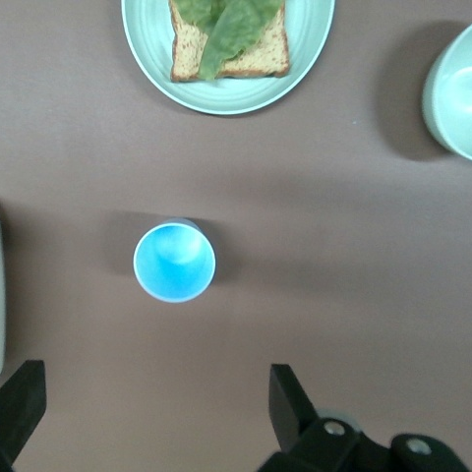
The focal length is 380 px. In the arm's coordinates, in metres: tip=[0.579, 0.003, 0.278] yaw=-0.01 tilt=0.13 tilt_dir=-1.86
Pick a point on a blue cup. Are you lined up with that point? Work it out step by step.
Blue cup: pixel (173, 258)
Going straight down, the gripper lands at: (181, 244)
Offset right in the image ~ -0.009 m
Offset up in the image ~ -0.016 m
Image right, in the arm's axes = (cos(yaw), sin(yaw)) = (cos(-0.01), sin(-0.01)) = (1.000, -0.010)
Image up, in the arm's axes = (-sin(yaw), cos(yaw)) = (0.010, 1.000)
Move = offset right * image right + offset up * image up = -0.009 * (1.000, -0.010) + (-0.016) * (0.010, 1.000) = (-0.009, -0.016) m
New position = tip + move = (0.579, 0.003) + (-0.009, -0.016) = (0.570, -0.013) m
Length of the move = sqrt((-0.009)**2 + (-0.016)**2) = 0.018 m
Lined up (within 0.02 m)? 0.018 < 0.02, so yes
